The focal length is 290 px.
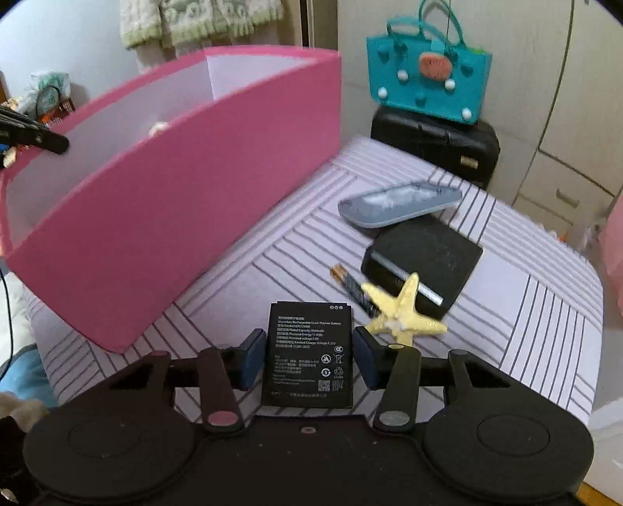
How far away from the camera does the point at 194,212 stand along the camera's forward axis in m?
0.170

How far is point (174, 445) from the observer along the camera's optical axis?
0.045 meters

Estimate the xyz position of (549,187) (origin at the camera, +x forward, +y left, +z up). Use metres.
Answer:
(0.682, -0.807, 0.278)

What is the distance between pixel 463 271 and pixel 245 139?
0.167m

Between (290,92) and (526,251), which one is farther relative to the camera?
(526,251)

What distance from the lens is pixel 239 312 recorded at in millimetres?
188

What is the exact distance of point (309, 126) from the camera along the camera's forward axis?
0.226m

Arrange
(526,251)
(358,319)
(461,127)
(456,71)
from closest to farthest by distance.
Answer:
(358,319) → (526,251) → (456,71) → (461,127)

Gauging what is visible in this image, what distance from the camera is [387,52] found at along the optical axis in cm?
55.5

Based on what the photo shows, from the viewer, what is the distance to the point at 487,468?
1.44 inches

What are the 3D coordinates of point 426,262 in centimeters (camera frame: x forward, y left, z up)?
(17.0, -7.5, 0.5)

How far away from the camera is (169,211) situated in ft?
0.501

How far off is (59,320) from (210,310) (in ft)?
0.503

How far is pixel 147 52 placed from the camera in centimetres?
63.7

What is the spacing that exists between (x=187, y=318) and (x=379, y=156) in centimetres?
24.9

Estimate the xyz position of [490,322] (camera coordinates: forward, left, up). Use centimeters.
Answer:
(17.4, -13.0, -3.7)

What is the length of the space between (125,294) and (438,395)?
7.71 inches

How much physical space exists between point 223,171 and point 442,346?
180 mm

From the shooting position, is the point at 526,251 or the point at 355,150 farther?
the point at 355,150

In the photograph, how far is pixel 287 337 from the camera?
14.0 centimetres

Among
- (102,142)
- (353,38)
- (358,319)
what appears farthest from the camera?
(353,38)

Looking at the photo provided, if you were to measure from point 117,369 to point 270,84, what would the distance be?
22.0 centimetres

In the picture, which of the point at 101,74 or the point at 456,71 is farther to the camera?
the point at 101,74
